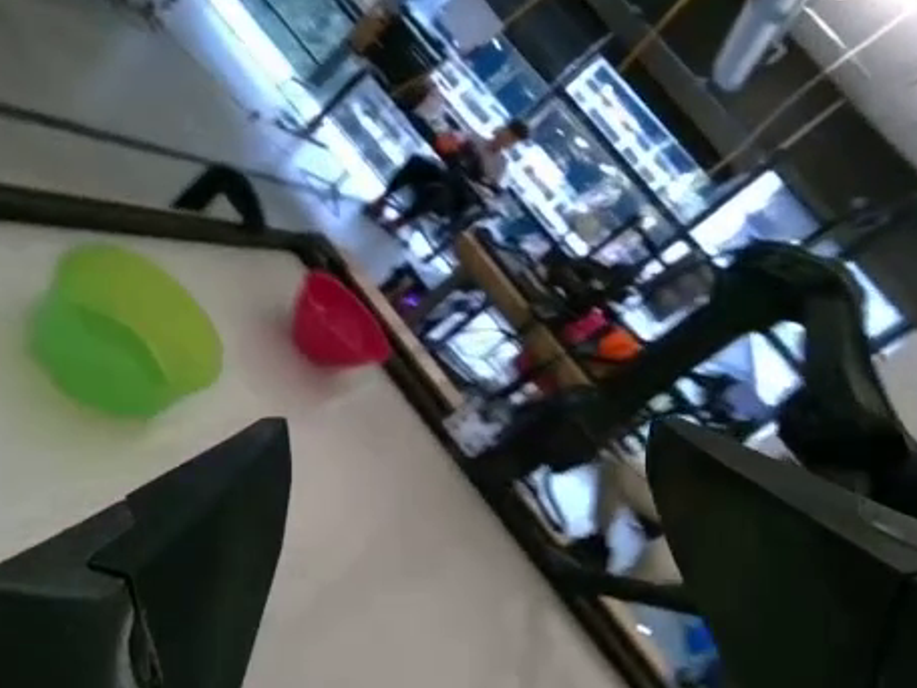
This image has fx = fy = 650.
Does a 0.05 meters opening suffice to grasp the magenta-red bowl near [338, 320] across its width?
no
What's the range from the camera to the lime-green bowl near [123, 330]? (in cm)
41.7
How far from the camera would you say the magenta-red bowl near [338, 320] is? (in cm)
68.3
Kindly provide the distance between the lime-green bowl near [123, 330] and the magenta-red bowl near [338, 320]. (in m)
0.288
